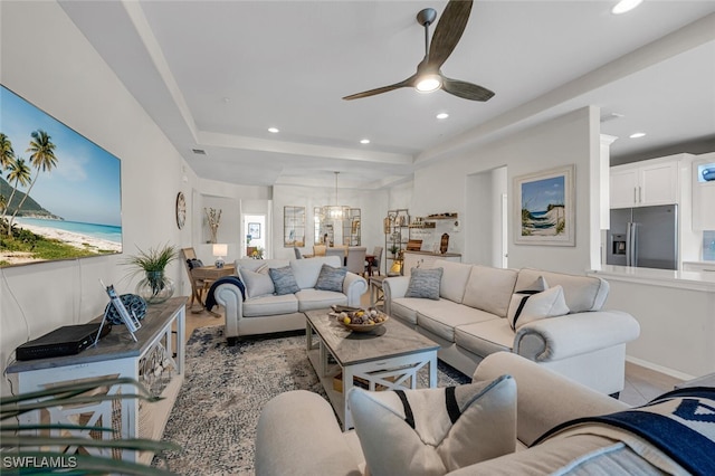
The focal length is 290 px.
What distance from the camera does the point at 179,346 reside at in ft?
7.89

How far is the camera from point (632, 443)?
1.68 ft

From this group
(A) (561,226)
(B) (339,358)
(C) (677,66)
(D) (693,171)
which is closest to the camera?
(B) (339,358)

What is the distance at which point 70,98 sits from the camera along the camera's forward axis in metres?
1.78

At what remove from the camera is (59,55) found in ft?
5.50

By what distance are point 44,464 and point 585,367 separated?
2.88 m

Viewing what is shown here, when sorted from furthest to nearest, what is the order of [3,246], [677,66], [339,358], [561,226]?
[561,226], [677,66], [339,358], [3,246]

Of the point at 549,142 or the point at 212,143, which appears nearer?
the point at 549,142

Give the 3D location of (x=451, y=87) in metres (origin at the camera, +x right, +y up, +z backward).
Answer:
(0.74, 1.18, -2.30)

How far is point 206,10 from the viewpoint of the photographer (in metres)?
1.98

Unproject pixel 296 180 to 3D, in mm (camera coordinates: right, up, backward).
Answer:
(-1631, 1542, -7875)

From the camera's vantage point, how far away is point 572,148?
3273 millimetres

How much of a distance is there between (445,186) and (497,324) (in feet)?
10.9

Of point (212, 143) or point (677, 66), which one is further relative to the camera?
point (212, 143)

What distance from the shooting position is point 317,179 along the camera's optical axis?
313 inches

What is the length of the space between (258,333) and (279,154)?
2870 millimetres

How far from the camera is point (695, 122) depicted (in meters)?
3.57

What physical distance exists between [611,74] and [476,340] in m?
2.65

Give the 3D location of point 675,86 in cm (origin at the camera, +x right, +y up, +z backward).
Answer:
(291, 139, -270)

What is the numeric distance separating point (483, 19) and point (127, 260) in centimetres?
339

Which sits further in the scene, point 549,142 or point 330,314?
point 549,142

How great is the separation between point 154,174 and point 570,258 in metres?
4.82

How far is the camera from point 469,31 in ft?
7.23
